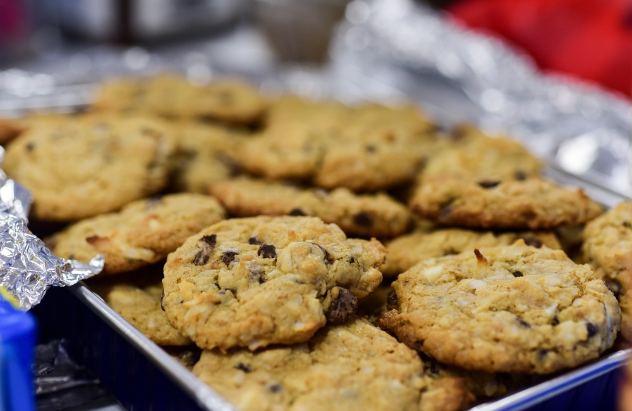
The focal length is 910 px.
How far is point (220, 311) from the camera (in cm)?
28.5
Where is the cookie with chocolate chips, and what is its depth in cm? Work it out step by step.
Pixel: (505, 310)
Opposite edges: (391, 303), (620, 316)
Size in pixels = √((620 - 391)² + (316 - 303)²) = 229 px
Physical size ≈ 7.3 cm
Depth = focal length × physical size / size in pixels = 910 × 7.3 / 229 = 29.0 cm
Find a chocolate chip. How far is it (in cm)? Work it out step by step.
Pixel: (339, 305)
Opposite edges: (332, 323), (346, 288)
Size in pixels = √((346 - 332)² + (323 - 288)²) = 38 px
Physical size ≈ 1.2 cm
Depth = focal length × physical size / size in pixels = 910 × 1.2 / 38 = 28.7 cm
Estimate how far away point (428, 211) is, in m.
0.354
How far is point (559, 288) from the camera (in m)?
0.296
